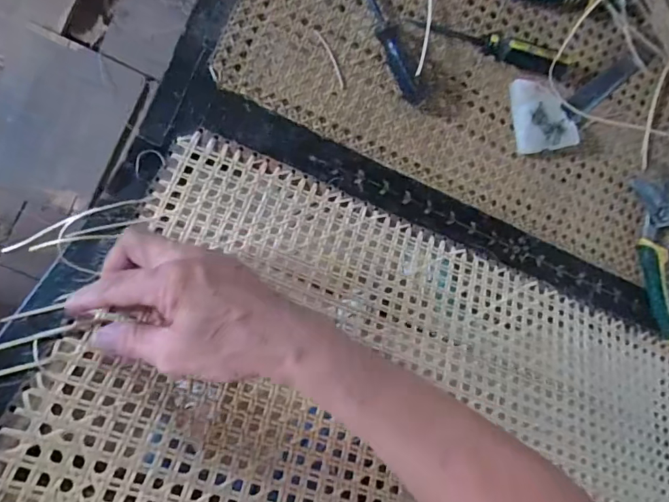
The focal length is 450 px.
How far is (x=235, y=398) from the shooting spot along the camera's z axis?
33.2cm

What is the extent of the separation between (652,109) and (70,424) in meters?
0.602

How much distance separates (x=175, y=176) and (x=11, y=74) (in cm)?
94.6

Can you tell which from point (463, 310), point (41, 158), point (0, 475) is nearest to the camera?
point (0, 475)

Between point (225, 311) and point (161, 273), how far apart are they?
4.6 cm

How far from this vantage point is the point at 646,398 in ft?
1.531

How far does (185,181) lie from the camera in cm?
39.8

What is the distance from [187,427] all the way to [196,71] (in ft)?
0.958

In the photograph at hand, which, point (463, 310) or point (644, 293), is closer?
point (463, 310)

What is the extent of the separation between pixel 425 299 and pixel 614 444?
0.743ft

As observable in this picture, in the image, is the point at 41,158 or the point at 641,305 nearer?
the point at 641,305

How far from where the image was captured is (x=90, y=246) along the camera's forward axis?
35.5 centimetres

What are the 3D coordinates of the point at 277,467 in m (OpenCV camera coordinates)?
(-0.040, 0.152, 0.322)

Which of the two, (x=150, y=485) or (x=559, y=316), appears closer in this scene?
(x=150, y=485)

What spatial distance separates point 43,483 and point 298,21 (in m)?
0.399

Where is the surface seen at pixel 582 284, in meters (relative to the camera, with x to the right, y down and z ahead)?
(0.262, 0.035, 0.481)

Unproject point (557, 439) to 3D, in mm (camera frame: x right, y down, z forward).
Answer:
(199, 168, 410)

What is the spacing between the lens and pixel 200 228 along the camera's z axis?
385mm

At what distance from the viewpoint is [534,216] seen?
468 mm

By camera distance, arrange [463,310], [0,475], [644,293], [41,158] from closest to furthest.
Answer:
[0,475], [463,310], [644,293], [41,158]

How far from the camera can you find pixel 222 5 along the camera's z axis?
0.397m

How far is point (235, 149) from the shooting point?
41.0 cm

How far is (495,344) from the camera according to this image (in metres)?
0.427
